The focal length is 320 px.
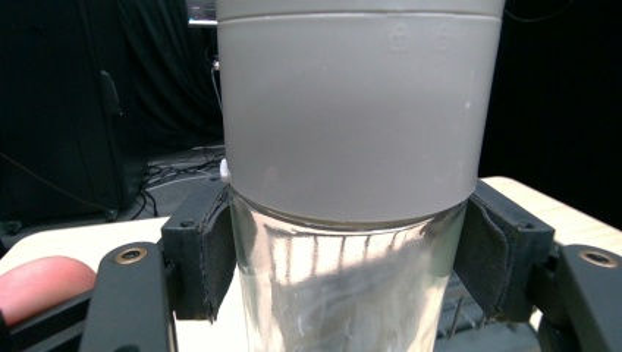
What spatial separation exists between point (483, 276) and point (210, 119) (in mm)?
2254

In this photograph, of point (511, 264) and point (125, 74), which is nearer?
point (511, 264)

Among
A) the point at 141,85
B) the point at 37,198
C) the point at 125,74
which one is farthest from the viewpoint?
the point at 141,85

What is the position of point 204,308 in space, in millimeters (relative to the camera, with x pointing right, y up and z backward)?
(-25, -31, -74)

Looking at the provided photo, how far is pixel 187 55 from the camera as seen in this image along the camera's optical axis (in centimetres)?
197.8

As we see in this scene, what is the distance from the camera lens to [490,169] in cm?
152.7

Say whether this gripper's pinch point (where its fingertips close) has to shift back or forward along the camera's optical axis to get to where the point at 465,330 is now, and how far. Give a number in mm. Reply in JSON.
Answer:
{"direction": "forward", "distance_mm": 155}

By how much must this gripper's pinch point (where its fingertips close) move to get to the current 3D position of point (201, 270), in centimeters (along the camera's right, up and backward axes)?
(-3.4, -1.4, 4.2)

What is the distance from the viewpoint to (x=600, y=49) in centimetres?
109.6

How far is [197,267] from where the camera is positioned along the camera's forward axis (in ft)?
0.234

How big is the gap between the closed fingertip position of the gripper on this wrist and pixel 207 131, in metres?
2.227

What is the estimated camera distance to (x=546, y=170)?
1308 millimetres

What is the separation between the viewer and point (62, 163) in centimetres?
137.0

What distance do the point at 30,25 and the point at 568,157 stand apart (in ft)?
6.893

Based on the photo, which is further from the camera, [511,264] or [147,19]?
[147,19]

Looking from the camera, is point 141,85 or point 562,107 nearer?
point 562,107

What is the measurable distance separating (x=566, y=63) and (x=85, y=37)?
1.854 m

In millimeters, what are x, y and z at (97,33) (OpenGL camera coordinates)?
(-894, 602, -1323)

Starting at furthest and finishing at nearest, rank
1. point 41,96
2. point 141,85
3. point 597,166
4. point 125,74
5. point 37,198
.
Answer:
point 141,85, point 125,74, point 37,198, point 41,96, point 597,166

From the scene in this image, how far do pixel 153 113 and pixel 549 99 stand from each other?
2.124 m

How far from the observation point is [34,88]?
1.243m

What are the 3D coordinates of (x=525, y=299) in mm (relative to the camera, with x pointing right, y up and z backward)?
(50, -29, -73)

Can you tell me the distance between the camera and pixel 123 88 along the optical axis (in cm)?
167.3

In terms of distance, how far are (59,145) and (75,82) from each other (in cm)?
28.1

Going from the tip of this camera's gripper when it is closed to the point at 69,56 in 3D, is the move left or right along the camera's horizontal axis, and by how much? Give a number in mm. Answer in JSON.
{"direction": "left", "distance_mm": 958}

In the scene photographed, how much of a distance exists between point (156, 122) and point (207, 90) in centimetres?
39.6

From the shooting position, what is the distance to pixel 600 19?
3.568ft
